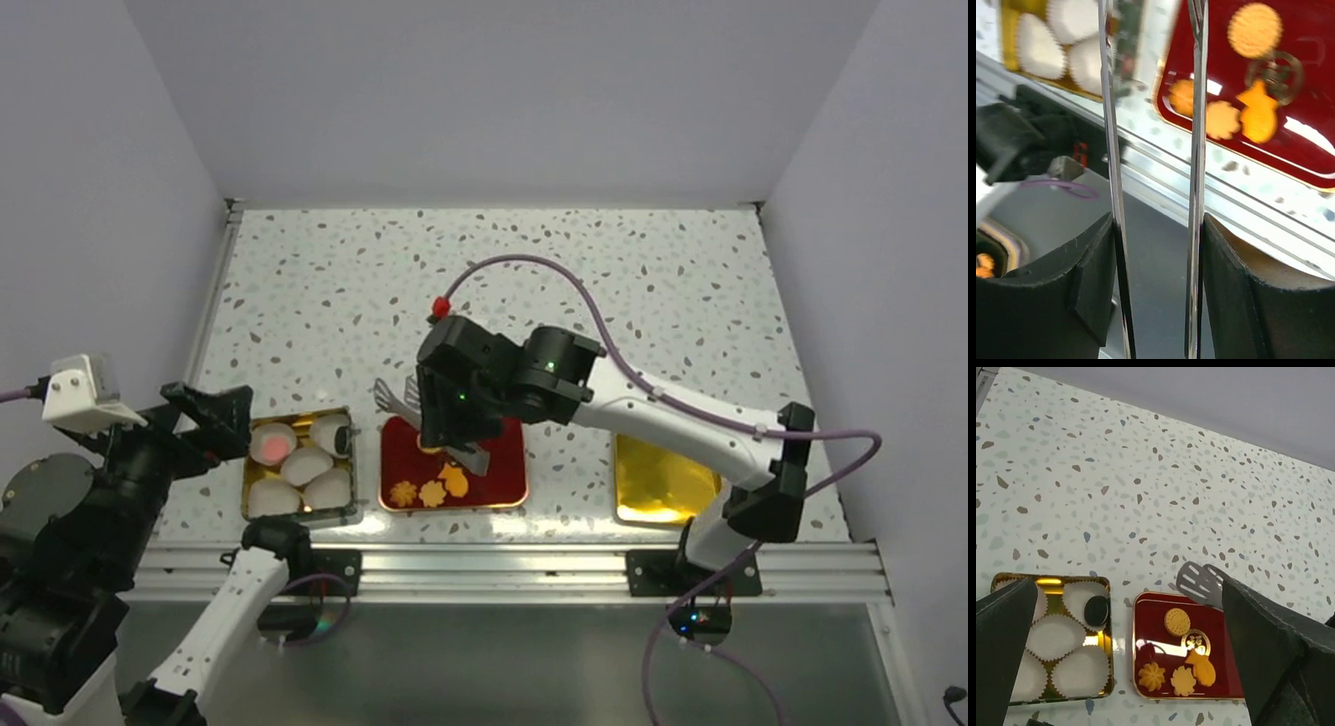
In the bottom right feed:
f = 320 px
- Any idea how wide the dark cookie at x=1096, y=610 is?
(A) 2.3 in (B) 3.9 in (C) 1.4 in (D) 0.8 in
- (C) 1.4 in
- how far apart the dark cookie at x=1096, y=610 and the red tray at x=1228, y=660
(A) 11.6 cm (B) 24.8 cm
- (B) 24.8 cm
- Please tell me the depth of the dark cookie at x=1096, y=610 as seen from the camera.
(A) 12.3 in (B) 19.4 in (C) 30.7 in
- (B) 19.4 in
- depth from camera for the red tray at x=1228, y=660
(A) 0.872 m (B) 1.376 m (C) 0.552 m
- (C) 0.552 m
